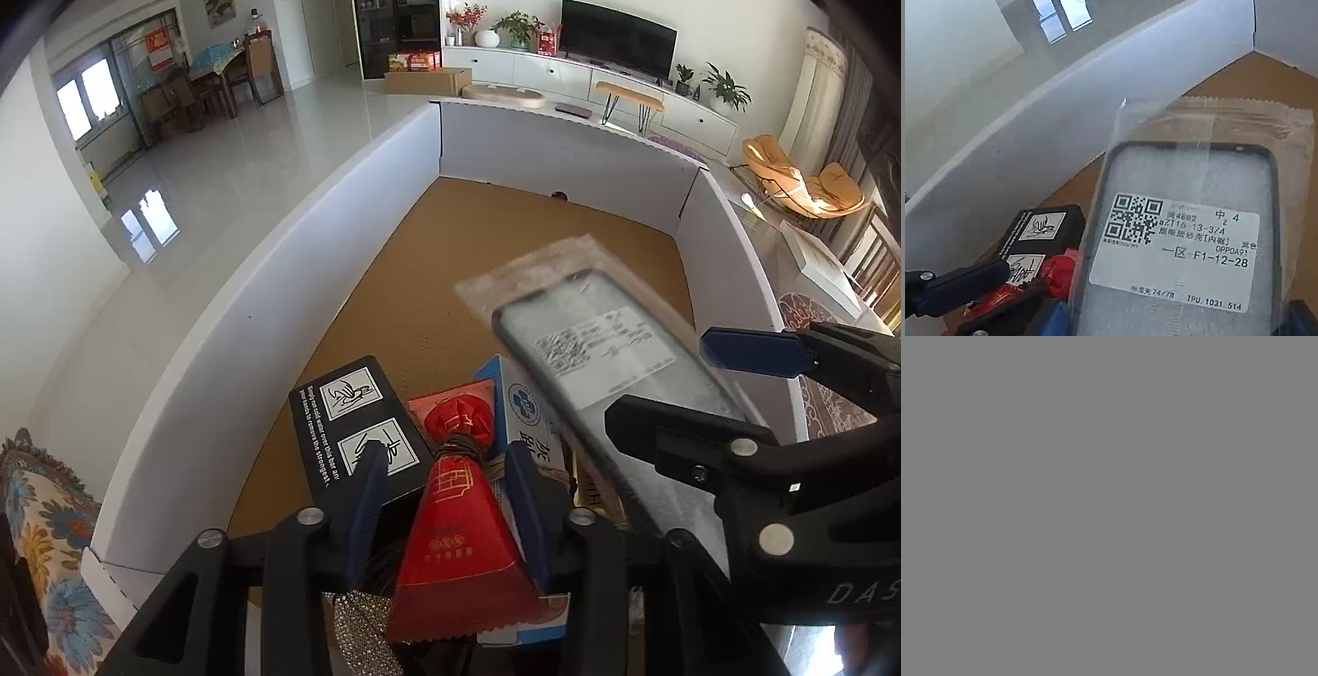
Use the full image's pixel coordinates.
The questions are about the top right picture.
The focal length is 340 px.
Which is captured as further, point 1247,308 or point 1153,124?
point 1153,124

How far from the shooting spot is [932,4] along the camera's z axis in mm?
1521

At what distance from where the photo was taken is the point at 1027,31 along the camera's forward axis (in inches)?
92.61

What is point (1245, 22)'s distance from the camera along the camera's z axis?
33.4 cm

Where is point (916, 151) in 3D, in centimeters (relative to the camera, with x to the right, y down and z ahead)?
(-118.5, -13.5, 183.6)

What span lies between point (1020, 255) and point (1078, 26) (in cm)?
209.9

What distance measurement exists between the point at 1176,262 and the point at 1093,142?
22.1cm

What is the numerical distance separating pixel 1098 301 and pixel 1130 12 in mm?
2145

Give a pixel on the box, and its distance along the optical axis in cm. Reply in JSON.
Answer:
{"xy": [1111, 67], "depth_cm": 28.6}

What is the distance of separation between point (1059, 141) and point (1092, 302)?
0.663 ft

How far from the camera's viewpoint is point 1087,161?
0.328 metres

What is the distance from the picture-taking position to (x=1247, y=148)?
123 millimetres

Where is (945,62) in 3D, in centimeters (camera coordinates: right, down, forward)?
(-97.7, -62.9, 175.8)

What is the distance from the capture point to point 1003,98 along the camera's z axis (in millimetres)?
1788

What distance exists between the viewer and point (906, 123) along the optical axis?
1.810 m

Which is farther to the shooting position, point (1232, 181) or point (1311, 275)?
point (1311, 275)

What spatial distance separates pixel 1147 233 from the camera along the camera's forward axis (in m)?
0.117

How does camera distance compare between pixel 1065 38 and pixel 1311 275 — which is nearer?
pixel 1311 275

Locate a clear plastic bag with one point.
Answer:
[1177,323]
